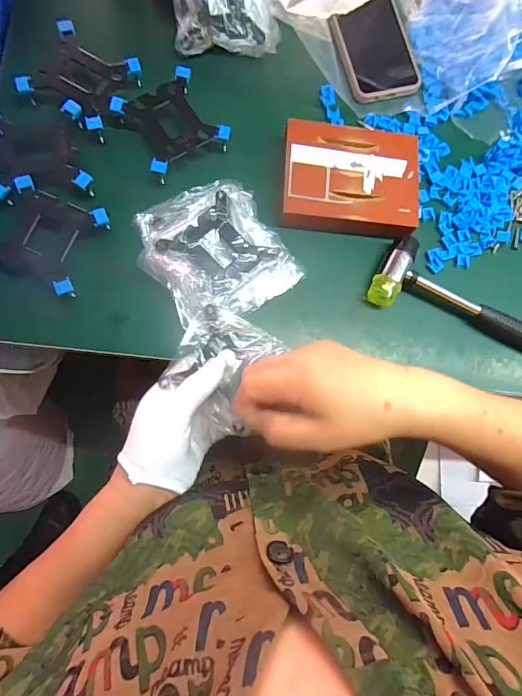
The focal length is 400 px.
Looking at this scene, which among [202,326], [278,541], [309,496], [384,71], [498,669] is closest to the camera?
[498,669]

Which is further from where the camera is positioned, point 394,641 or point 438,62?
point 438,62

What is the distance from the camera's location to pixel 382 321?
41.7 cm

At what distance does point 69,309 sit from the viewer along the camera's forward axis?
385 millimetres

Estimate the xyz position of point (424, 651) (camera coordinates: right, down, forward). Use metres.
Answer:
(0.076, 0.141, 0.181)

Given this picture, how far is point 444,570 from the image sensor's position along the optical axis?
0.229 m

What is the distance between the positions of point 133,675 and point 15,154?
42.7cm

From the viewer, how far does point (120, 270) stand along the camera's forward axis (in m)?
0.399

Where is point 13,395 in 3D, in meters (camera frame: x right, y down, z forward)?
(-0.417, 0.081, 0.685)

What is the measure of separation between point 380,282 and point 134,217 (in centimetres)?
25.4

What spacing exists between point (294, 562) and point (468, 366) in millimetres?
290

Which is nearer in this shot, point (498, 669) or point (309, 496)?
point (498, 669)

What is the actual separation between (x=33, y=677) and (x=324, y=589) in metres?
0.169

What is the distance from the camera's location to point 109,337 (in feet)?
1.270

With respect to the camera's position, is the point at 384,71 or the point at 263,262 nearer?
the point at 263,262

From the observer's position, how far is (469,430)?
292mm

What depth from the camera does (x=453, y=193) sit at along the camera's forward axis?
0.445 metres

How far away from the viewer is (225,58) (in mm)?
445

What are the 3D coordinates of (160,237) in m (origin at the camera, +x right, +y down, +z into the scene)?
(-0.095, -0.104, 0.385)

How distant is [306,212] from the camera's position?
0.396m

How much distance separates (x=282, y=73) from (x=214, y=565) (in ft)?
1.607

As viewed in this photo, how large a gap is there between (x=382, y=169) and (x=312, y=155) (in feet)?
0.241

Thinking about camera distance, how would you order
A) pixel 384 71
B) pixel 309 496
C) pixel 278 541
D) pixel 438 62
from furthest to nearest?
pixel 384 71 > pixel 438 62 > pixel 309 496 > pixel 278 541
